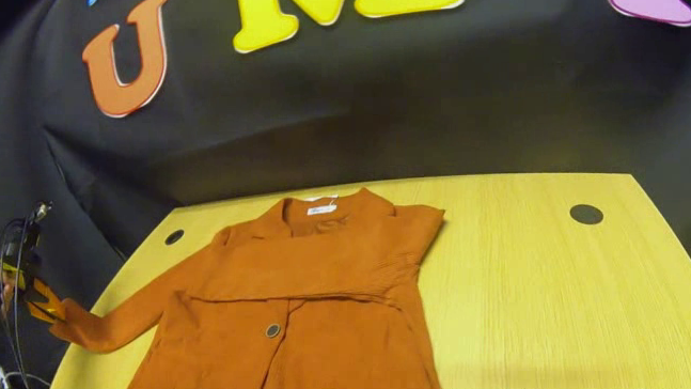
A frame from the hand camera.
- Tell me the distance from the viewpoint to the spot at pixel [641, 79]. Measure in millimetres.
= 383
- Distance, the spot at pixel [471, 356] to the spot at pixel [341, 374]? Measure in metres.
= 0.143
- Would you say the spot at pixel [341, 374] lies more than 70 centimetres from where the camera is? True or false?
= False
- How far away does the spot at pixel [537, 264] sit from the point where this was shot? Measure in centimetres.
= 38.8
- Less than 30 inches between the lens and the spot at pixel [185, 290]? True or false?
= True
